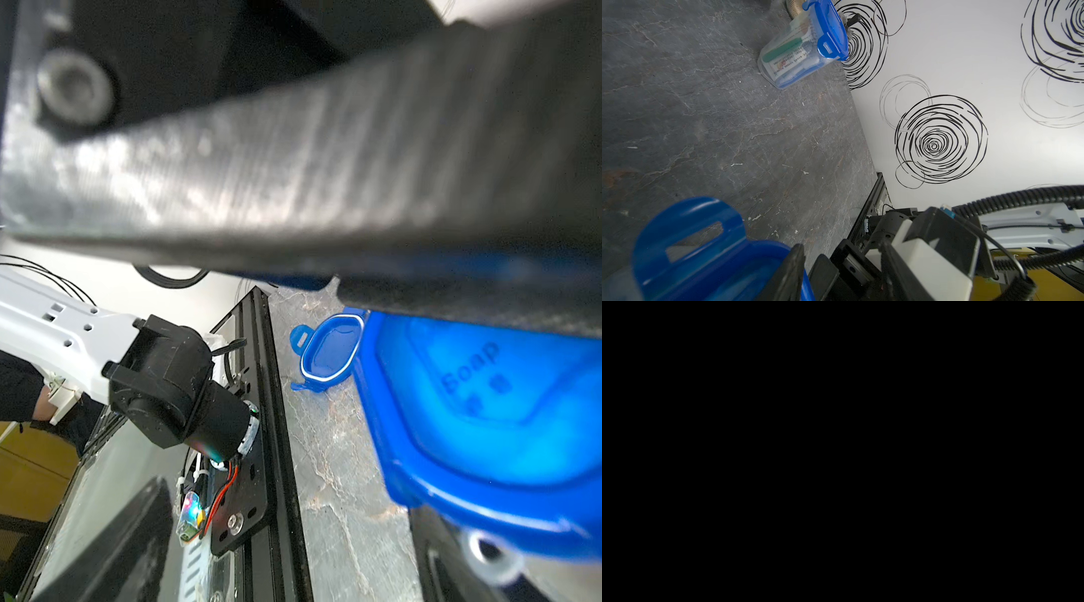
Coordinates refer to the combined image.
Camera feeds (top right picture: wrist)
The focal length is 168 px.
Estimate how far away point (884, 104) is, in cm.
69.0
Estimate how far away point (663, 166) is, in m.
0.166
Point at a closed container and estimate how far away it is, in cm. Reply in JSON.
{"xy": [793, 57], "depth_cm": 27.1}
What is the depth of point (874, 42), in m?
0.651
